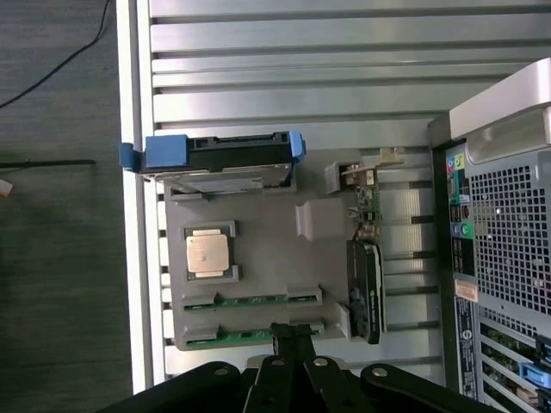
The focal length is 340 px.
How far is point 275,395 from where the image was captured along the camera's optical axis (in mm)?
86

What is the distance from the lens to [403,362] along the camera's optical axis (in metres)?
0.377

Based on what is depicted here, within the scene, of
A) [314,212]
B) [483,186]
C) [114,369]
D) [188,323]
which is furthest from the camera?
[114,369]

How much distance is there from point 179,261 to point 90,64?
1196 millimetres

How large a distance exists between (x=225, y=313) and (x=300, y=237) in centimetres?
11.5

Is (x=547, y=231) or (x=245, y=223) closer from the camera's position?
(x=547, y=231)

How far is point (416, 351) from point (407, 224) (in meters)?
0.143

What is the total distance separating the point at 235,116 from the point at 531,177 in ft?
0.923

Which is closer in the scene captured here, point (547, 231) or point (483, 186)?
point (547, 231)

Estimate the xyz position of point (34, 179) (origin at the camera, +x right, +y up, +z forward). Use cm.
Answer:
(-86.8, 11.2, 120.8)

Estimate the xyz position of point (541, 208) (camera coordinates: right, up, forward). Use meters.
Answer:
(0.195, 0.001, 0.245)

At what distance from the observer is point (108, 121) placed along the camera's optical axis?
1221 mm

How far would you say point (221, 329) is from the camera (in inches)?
14.40

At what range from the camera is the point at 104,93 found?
48.30 inches

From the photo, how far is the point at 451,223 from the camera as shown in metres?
0.363

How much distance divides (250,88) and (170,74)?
0.301 ft

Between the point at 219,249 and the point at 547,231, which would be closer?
the point at 547,231

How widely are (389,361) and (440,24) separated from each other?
39.1 centimetres

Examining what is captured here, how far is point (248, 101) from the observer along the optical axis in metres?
0.381

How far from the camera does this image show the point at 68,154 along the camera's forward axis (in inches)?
47.83

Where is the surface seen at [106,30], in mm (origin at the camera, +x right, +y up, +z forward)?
(-623, 666, 1239)

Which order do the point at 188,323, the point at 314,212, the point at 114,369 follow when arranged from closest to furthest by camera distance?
the point at 314,212 < the point at 188,323 < the point at 114,369

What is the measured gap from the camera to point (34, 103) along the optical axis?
1.224 metres
